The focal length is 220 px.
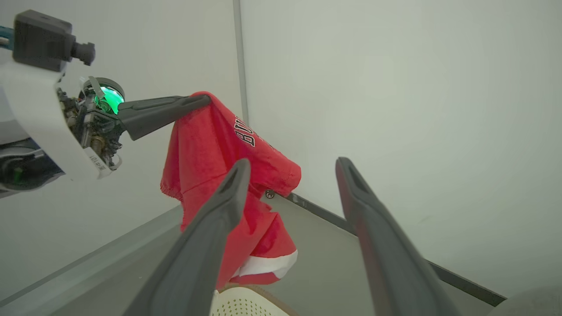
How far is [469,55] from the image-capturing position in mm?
433

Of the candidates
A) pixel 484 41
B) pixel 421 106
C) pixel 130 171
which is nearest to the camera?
pixel 484 41

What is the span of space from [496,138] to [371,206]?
1.889 ft

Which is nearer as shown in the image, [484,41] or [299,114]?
[484,41]

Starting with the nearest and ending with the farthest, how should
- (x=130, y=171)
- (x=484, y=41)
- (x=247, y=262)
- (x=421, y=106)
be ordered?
(x=247, y=262) → (x=484, y=41) → (x=421, y=106) → (x=130, y=171)

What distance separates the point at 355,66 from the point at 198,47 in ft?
1.712

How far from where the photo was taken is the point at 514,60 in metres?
0.390

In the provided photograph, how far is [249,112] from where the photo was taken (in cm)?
94.8

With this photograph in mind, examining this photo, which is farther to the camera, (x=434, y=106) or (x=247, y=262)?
(x=434, y=106)

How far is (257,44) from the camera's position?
2.602 feet

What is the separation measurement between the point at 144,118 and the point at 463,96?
0.604 m

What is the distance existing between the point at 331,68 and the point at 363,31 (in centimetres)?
12.4

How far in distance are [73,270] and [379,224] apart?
2.951ft

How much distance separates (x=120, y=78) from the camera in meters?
0.584

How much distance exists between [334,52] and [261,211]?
1.938 feet

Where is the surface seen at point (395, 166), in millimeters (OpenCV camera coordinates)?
(327, -23, 618)

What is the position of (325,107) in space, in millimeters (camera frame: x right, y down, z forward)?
(142, -220, 700)

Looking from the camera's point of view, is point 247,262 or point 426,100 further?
point 426,100

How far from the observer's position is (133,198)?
2.304ft

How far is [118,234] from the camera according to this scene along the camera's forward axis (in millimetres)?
697

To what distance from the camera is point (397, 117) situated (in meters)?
0.569

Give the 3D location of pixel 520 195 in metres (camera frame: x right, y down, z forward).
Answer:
(0.529, 0.045, 0.454)

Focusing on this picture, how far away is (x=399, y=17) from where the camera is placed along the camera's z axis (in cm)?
48.8
